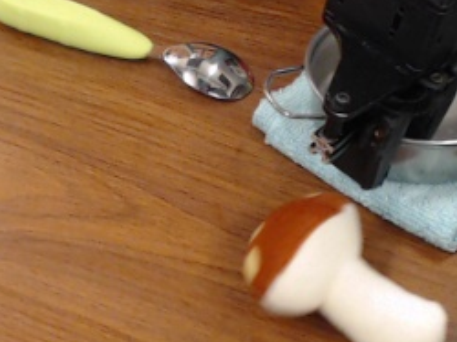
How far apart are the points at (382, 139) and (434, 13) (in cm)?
5.5
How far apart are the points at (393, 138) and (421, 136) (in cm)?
4.8
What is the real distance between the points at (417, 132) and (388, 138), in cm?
5.5
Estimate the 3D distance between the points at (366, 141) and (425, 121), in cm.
5.1
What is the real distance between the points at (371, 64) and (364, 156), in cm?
3.9
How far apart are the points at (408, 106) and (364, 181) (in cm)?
4.3
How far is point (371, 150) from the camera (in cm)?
43.2
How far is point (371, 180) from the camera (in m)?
0.454
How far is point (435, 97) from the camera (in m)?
0.457
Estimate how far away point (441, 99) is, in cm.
45.5
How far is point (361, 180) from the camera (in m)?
0.452
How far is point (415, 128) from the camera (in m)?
0.475
